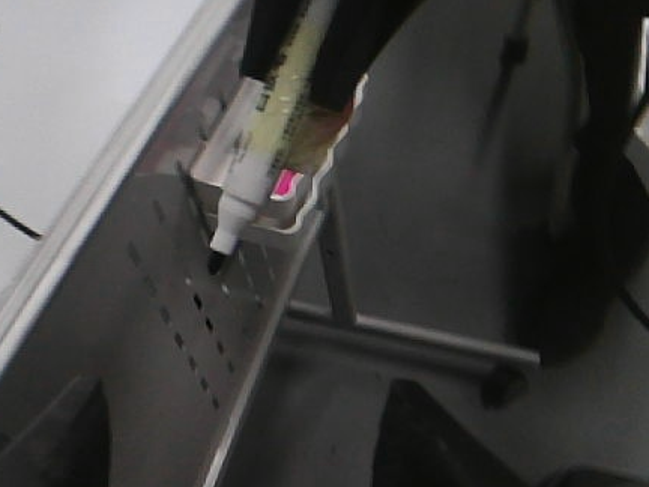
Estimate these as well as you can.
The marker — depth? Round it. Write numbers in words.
twenty-one centimetres
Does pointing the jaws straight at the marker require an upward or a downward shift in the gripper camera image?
up
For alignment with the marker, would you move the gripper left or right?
right
